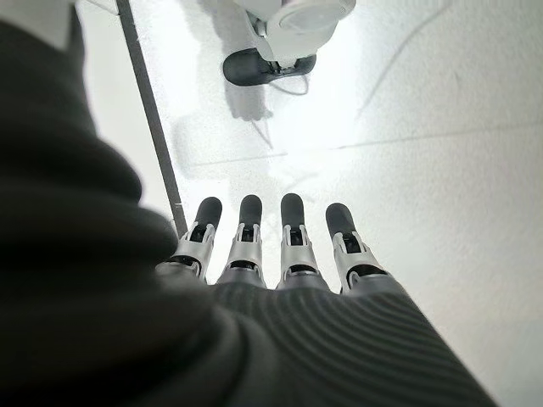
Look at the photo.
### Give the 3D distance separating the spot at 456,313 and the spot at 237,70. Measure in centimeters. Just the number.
71.6

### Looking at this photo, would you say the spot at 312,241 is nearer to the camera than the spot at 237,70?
No

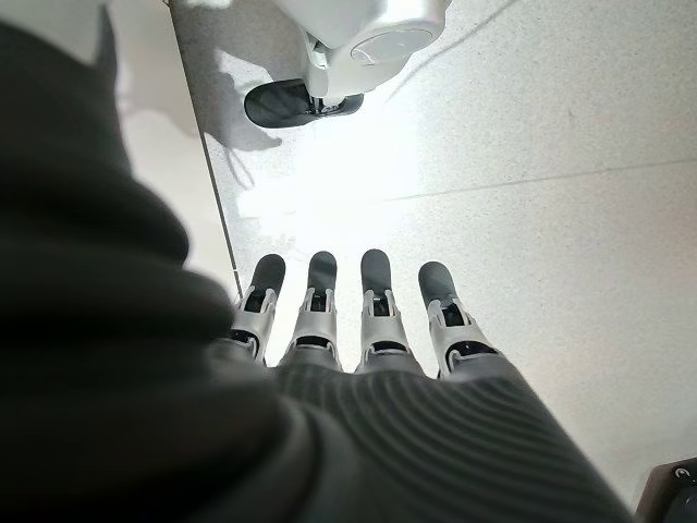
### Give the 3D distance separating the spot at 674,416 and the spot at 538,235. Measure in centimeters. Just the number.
63.2

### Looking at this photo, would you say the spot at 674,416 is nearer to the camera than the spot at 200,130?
No

